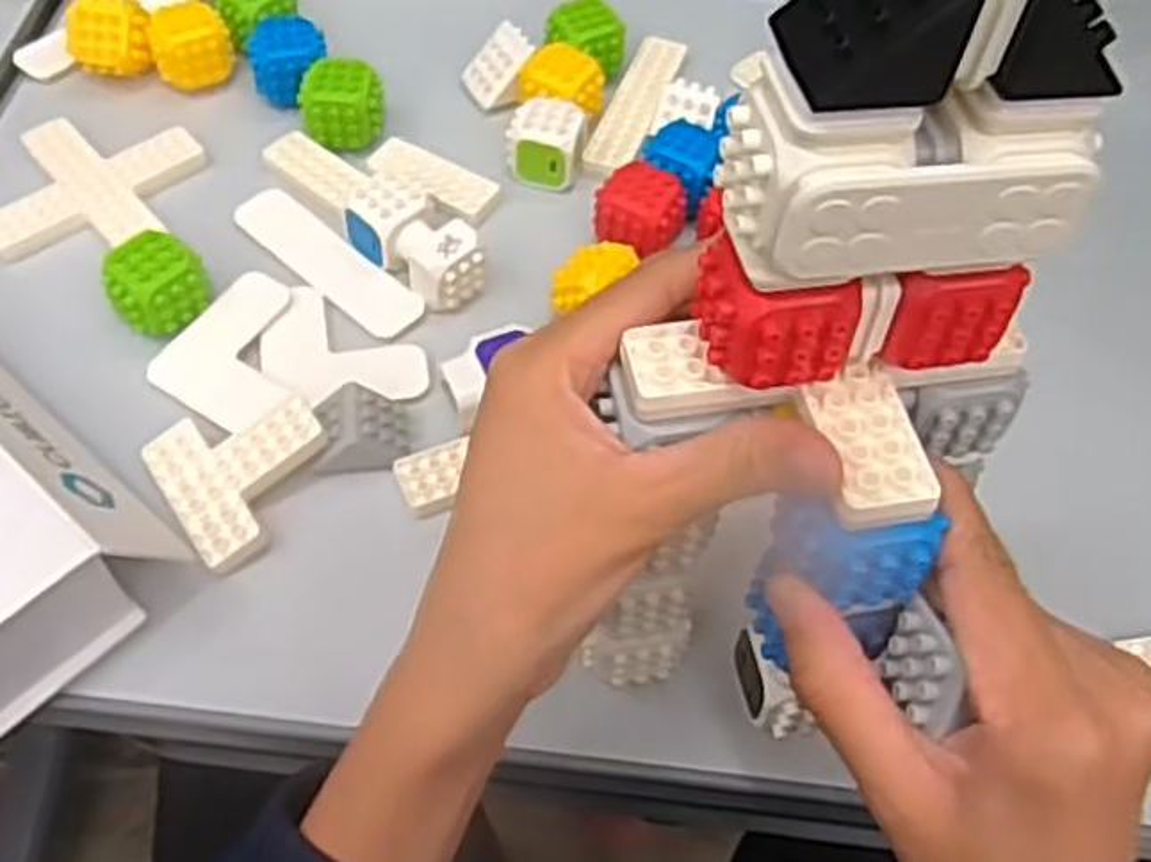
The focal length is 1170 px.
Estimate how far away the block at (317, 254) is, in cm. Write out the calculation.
Edges: (245, 200), (411, 326)
Physical span ≈ 9.4 cm
Span in pixels = √((411 - 245)² + (326 - 200)²) = 208 px
Distance from the camera = focal length × physical span / span in pixels = 1170 × 9.4 / 208 = 52.9 cm
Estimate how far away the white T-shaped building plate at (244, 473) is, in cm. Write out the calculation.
Edges: (174, 514), (322, 425)
Physical span ≈ 6.6 cm
Span in pixels = √((322 - 174)² + (514 - 425)²) = 173 px
Distance from the camera = focal length × physical span / span in pixels = 1170 × 6.6 / 173 = 44.6 cm
